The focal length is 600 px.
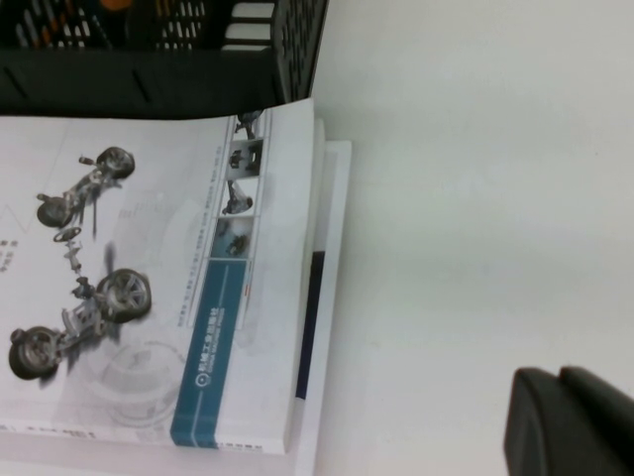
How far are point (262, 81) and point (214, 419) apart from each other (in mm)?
189

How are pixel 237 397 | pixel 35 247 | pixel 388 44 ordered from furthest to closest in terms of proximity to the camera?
1. pixel 388 44
2. pixel 35 247
3. pixel 237 397

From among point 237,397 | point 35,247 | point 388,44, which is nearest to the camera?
point 237,397

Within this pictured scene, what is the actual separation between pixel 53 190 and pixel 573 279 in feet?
1.000

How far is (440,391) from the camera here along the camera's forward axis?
321mm

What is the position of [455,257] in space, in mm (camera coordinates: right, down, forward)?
(84, 4, 360)

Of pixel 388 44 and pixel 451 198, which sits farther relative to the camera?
pixel 388 44

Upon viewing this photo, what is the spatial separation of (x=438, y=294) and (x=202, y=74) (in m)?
0.186

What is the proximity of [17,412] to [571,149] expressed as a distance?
13.99 inches

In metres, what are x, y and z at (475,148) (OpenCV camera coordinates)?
(0.106, -0.068, 0.399)

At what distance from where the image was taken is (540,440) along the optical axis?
9.4cm

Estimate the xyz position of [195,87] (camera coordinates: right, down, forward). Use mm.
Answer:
(-70, -96, 356)

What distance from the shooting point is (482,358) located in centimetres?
32.8

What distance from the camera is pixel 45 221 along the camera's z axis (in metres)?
0.345

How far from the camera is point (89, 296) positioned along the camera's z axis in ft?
1.050

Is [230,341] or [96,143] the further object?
[96,143]

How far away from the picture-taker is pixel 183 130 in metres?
0.375

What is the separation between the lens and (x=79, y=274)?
12.87 inches

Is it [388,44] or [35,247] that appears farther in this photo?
[388,44]

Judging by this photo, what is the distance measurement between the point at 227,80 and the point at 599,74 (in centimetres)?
25.9

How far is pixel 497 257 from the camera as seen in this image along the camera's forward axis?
1.173 feet

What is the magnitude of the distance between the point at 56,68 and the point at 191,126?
0.082m

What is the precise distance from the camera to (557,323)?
0.334 metres
